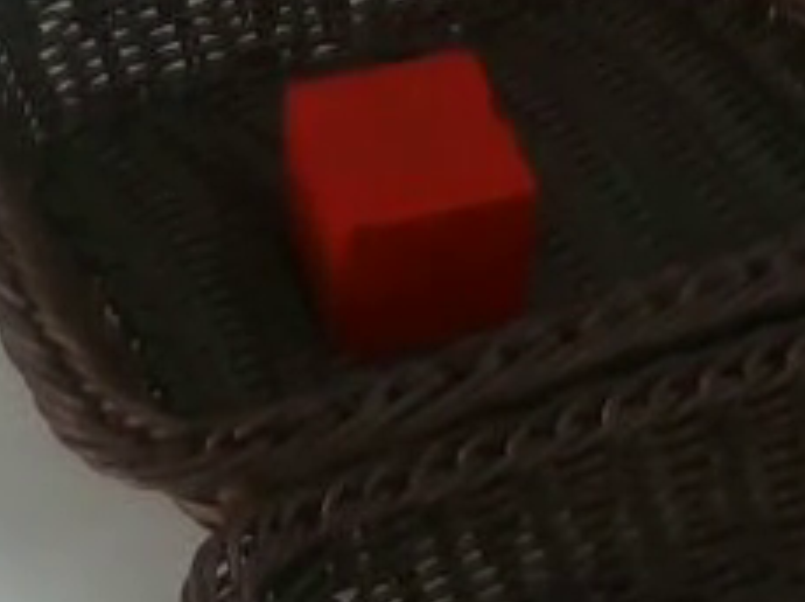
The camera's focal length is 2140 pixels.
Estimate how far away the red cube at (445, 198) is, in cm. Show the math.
Physical span ~ 5.9 cm
Edge pixels: (296, 226), (533, 182)
Span in the image = sqrt((533 - 296)**2 + (226 - 182)**2) = 241 px
Distance = focal length * physical span / span in the image = 2140 * 5.9 / 241 = 52.4 cm
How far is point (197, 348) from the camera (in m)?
0.543
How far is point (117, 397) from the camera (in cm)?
46.2
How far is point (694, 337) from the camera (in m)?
0.483
